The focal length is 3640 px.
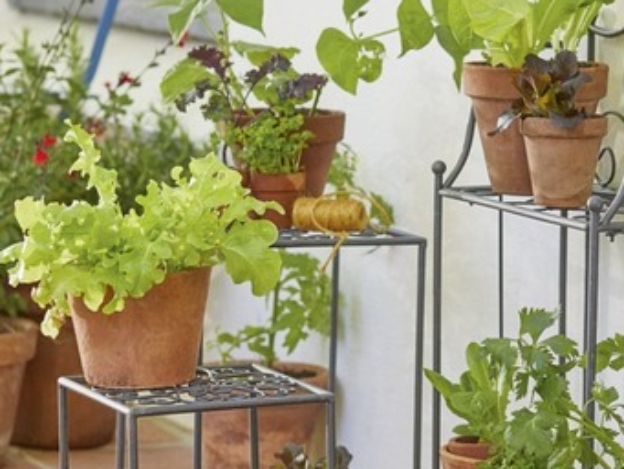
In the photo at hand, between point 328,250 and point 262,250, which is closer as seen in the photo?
point 262,250

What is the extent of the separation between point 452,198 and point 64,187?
4.92 feet

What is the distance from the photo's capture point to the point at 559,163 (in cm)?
533

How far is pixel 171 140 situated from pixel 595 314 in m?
2.39

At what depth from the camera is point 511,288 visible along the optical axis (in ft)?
20.5

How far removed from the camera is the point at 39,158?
6991 mm

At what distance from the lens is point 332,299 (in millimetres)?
6677

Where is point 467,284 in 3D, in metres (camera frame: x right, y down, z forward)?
(0.28, 0.09, 6.49)

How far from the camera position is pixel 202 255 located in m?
5.27

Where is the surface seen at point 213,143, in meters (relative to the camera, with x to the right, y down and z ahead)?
(-0.17, -0.16, 6.24)

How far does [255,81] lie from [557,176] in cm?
90

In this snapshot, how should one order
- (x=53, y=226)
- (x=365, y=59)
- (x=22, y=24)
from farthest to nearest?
(x=22, y=24)
(x=365, y=59)
(x=53, y=226)

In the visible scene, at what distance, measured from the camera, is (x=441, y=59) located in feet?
21.3

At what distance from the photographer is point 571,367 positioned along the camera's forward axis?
5.35m

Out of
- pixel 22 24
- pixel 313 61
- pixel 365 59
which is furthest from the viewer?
pixel 22 24

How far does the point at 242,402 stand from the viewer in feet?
17.1

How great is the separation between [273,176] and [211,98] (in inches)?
9.4

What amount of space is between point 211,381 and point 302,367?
4.97ft

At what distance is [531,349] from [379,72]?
808 millimetres

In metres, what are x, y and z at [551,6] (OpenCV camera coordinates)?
(0.35, -0.33, 5.32)

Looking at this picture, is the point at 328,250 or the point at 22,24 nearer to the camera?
the point at 328,250

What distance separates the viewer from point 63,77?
764 centimetres

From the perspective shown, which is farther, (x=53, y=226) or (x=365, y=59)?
(x=365, y=59)
